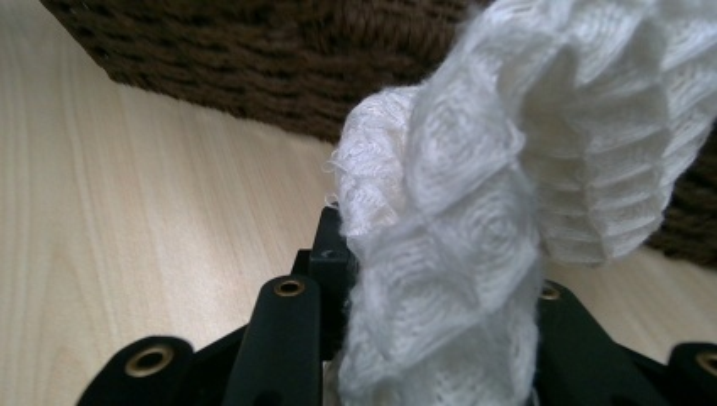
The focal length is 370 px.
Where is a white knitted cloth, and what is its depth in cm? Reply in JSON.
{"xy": [565, 98], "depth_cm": 5.7}
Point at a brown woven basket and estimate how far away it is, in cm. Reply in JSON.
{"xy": [279, 61], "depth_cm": 13.1}
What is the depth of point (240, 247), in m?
0.15
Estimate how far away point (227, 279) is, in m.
0.14
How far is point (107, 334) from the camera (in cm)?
13.4
